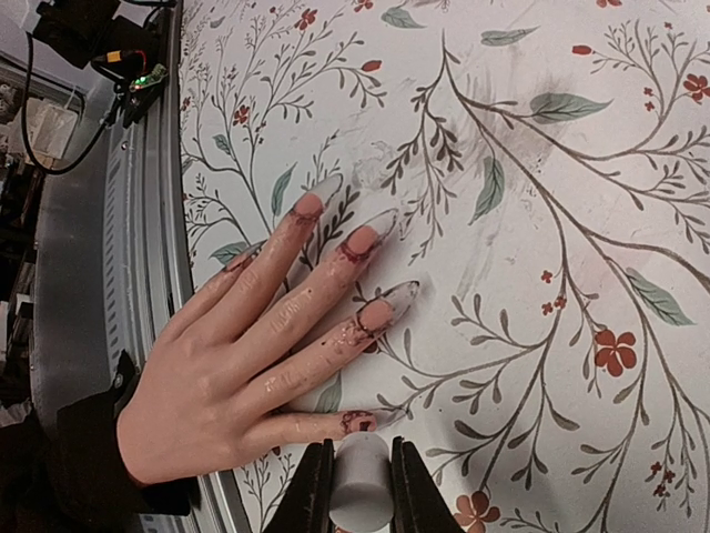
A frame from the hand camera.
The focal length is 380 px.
the surface at <625, 460> depth (from camera) (mm) ... 87
depth at the surface at <587, 329> (mm) ... 104
proximity winner the surface at <90, 324> vs the surface at <612, 303> ... surface at <612, 303>
the surface at <255, 249> depth (mm) ... 179
range delta the surface at <101, 494> minus the surface at <396, 289> (mm) ... 25
the surface at <90, 324> to the surface at <625, 460> dist (mm) ... 407
the surface at <612, 303>–the surface at <101, 494> distance (mm) ... 283
